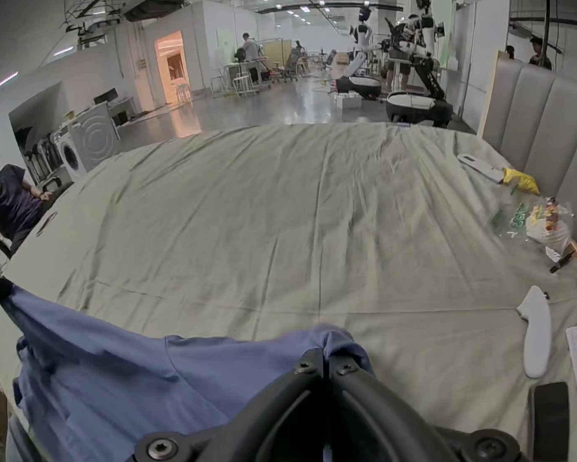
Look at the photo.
[request] Is the surface at column 270, row 314 nearer the camera than the surface at column 526, row 198 is? (Y/N)
[reply] Y
[request] Could you estimate how far the surface at column 435, row 57 is from the camera? (in cm)
[reply] 162.2
[request] depth of the surface at column 160, row 244
(in cm)
[reply] 42.2
[request] Is the surface at column 230, row 252 in excess of 20 cm from the lens? (Y/N)
[reply] Y
[request] Of the surface at column 512, row 286 and the surface at column 463, row 380, which one is farther from the camera?
[reply] surface at column 512, row 286
[request] So how far is the surface at column 230, row 252 from the surface at column 160, row 244? (in cm)
[reply] 16.3
